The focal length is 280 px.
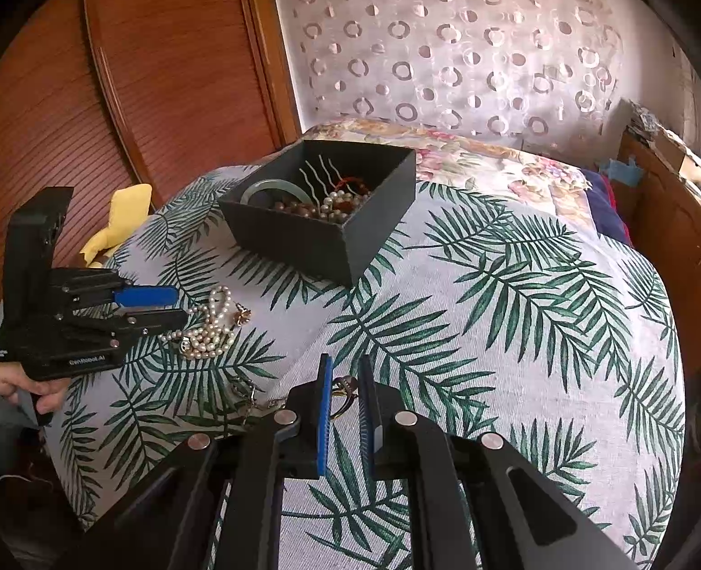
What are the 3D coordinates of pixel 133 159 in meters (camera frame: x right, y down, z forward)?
(-0.686, -0.409, 0.620)

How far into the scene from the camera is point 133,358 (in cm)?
18.0

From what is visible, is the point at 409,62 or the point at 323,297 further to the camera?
the point at 409,62

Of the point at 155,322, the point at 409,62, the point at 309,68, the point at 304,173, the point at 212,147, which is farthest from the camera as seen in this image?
the point at 309,68

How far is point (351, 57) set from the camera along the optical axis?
1.50 metres

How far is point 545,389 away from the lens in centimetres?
12.9

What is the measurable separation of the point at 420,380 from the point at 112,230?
687mm

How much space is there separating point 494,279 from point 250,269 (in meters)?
0.20

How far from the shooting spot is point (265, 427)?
70 mm

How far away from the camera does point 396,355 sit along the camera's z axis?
0.527ft

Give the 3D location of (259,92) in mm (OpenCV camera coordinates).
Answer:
(-410, -883, 1002)

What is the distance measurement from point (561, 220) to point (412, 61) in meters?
1.84

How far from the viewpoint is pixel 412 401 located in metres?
0.14

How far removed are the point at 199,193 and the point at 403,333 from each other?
1.210ft

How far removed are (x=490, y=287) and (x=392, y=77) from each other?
6.488 ft

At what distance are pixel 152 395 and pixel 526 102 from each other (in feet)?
6.91

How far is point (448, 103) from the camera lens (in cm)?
151.7

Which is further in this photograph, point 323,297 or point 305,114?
point 305,114

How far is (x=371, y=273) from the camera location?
20.7cm

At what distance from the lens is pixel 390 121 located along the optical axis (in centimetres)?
180.0

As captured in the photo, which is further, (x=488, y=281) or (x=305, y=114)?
(x=305, y=114)

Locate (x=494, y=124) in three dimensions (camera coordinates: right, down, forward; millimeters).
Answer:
(975, -1092, 1473)

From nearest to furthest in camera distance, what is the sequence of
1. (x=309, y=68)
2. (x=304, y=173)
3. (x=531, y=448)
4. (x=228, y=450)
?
(x=228, y=450)
(x=531, y=448)
(x=304, y=173)
(x=309, y=68)
